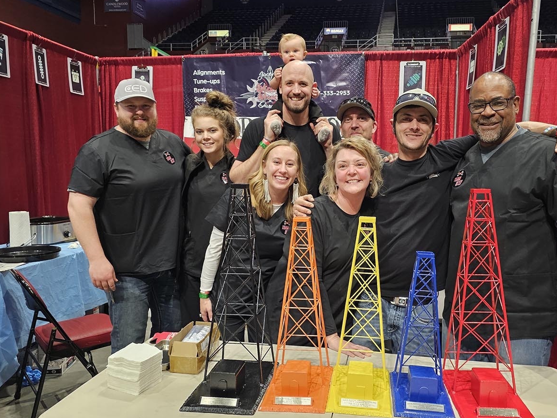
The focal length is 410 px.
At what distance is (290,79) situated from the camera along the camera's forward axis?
6.73 ft

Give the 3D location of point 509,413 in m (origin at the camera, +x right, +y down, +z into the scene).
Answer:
(0.63, 0.56, 1.08)

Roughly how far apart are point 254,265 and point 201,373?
0.58m

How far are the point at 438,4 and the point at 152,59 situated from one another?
517 inches

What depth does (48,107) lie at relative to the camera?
4.59 metres

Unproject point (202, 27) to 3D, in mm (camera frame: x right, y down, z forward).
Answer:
(-2590, -6258, 14542)

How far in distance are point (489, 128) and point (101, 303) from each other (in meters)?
3.44

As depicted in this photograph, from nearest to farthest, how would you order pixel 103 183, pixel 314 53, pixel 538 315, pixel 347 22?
pixel 538 315 < pixel 103 183 < pixel 314 53 < pixel 347 22

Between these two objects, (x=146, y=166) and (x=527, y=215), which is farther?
(x=146, y=166)

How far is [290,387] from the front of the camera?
1.22 meters

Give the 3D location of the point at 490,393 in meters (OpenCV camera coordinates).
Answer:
(0.60, 0.52, 1.12)

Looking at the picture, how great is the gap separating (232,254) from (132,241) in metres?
0.63

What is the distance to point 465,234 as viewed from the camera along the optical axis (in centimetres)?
128

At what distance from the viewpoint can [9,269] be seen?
9.44 feet

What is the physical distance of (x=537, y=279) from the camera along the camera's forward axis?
4.92 ft

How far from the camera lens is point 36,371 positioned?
3.27 metres

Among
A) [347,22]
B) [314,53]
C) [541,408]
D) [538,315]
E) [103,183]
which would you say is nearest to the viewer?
[541,408]

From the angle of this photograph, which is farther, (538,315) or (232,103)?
(232,103)

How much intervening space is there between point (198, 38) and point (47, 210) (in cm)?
1023

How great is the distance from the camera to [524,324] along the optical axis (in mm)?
1491

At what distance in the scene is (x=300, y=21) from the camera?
580 inches

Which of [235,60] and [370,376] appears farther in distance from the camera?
[235,60]

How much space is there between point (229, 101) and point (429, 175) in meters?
1.25
